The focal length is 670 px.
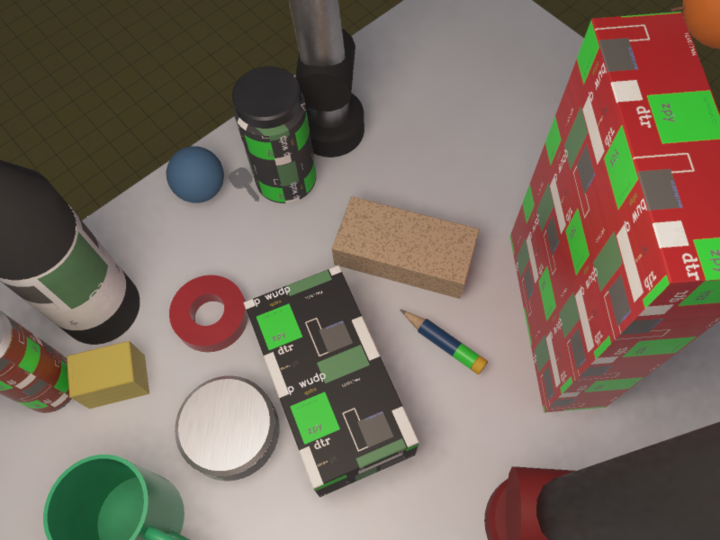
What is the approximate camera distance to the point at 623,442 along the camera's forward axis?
22.87 inches

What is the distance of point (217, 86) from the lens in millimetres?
1533

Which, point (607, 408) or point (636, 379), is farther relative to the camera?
point (607, 408)

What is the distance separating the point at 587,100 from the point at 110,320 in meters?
0.44

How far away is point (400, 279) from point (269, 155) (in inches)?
6.67

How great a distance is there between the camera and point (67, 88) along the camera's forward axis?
1.54 meters

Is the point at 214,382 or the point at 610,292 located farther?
the point at 214,382

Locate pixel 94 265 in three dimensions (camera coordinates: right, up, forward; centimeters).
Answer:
(-21.7, 0.3, 54.5)

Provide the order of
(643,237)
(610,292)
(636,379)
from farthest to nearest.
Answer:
(636,379) > (610,292) > (643,237)

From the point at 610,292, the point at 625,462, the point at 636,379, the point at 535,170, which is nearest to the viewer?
the point at 625,462

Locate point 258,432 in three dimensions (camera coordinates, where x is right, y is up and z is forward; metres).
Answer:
(-0.084, -0.136, 0.558)

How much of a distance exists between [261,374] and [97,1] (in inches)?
55.33

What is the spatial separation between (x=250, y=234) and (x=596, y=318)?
36.2cm

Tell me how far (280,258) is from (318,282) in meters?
0.09

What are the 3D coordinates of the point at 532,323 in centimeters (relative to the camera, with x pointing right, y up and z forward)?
(15.6, -4.9, 60.7)

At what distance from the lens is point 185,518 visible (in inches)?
22.23

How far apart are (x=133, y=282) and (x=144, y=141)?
90.3cm

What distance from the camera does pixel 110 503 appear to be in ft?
1.86

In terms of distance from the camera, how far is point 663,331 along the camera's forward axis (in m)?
0.41

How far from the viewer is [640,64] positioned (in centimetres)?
39.1

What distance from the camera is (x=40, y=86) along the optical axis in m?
1.55

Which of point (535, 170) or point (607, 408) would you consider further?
point (607, 408)

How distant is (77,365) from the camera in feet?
1.89
